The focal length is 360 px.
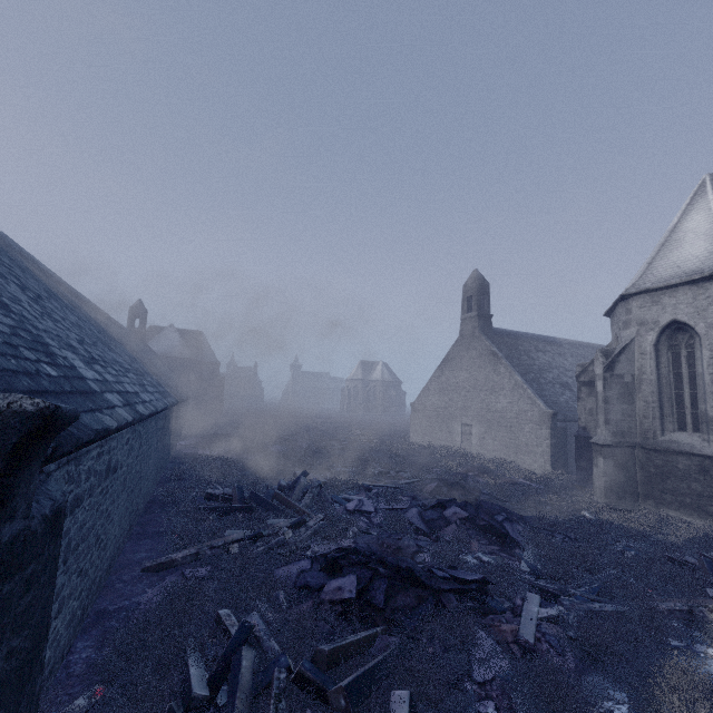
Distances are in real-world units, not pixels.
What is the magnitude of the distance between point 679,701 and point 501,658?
1834mm

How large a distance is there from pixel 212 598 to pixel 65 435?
11.1ft

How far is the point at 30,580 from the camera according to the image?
91.5 inches

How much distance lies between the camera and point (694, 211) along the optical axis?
1262 centimetres

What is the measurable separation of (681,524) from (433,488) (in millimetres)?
6783

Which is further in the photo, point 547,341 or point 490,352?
point 547,341

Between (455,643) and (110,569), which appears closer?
(455,643)

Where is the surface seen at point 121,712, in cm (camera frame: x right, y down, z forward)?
(-223, 339, 339)

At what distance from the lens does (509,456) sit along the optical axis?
67.9ft

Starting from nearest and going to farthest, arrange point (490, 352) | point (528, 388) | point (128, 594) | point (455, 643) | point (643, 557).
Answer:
point (455, 643)
point (128, 594)
point (643, 557)
point (528, 388)
point (490, 352)

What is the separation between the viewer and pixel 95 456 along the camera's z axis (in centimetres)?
490

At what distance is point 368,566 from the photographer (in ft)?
19.2

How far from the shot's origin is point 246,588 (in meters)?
5.54

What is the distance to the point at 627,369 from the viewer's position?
40.2ft

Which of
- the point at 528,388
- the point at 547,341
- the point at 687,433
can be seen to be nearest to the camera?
the point at 687,433

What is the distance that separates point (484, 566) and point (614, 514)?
658 cm

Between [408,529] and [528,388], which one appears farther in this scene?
[528,388]

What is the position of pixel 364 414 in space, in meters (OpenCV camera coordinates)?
(1.80, 12.60, 76.81)

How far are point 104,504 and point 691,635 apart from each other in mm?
9143

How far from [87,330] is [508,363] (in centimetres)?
2063

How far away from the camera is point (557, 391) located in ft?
70.0

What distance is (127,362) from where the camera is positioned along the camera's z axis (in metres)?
12.4

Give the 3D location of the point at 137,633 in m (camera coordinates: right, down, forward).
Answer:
(-2.75, 3.48, 4.48)
